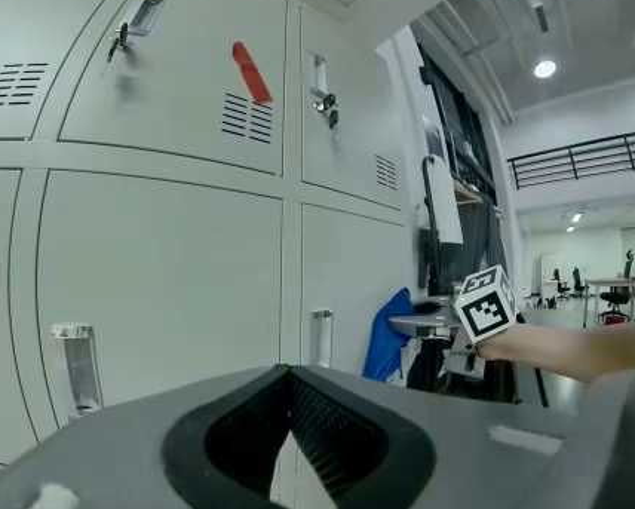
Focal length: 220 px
The distance between the lens and the surface at [438, 107] is 271.6 cm.
As the crow flies, the surface at [221, 264] to the surface at [331, 122] is 25.7 cm.
Depth-wise, of the surface at [285, 109] and the surface at [199, 396], the nearer is the surface at [199, 396].
The distance from the camera to the surface at [221, 264] is 22.3 cm.
The camera is separated from the surface at [331, 122] by 30.9 cm.
The surface at [312, 58] sits 33.1 cm from the camera.
